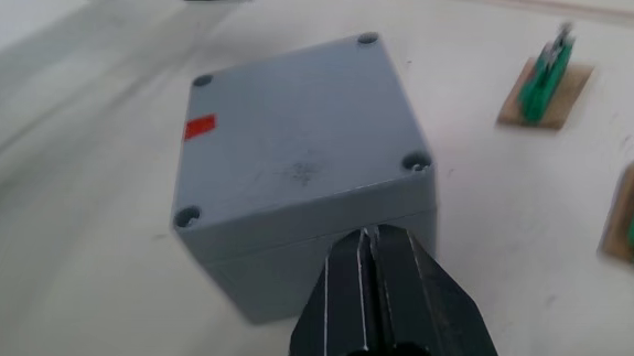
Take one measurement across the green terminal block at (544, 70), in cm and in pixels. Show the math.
Actual span ≈ 1.2 cm
Opposite edges: (535, 66), (560, 78)
Span in pixels = √((560 − 535)² + (78 − 66)²) = 28 px
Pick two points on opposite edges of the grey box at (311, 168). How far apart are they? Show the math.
Actual span ≈ 6.2 cm
Opposite edges: (173, 227), (416, 124)
Span in pixels = √((416 − 173)² + (227 − 124)²) = 264 px
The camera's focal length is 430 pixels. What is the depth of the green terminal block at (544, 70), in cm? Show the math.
Distance = focal length × actual span ÷ span in pixels = 430 × 1.2 ÷ 28 = 18.4 cm
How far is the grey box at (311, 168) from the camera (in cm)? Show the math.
Distance = focal length × actual span ÷ span in pixels = 430 × 6.2 ÷ 264 = 10.1 cm
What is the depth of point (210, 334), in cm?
13.6
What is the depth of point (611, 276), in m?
0.14
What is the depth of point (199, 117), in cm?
12.5
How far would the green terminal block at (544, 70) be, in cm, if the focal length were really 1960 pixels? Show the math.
Distance = focal length × actual span ÷ span in pixels = 1960 × 1.2 ÷ 28 = 84.0 cm
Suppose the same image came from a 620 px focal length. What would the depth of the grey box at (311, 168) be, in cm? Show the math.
Distance = focal length × actual span ÷ span in pixels = 620 × 6.2 ÷ 264 = 14.6 cm
